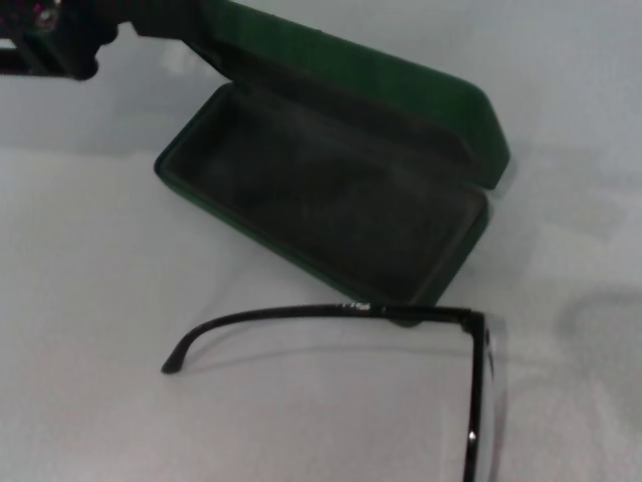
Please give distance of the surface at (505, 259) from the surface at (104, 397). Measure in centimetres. 17.8 cm
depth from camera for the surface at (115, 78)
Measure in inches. 13.8 in
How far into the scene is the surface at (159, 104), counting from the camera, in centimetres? 33.3 cm
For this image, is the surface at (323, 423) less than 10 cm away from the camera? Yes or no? no
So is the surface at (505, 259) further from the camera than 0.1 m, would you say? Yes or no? yes
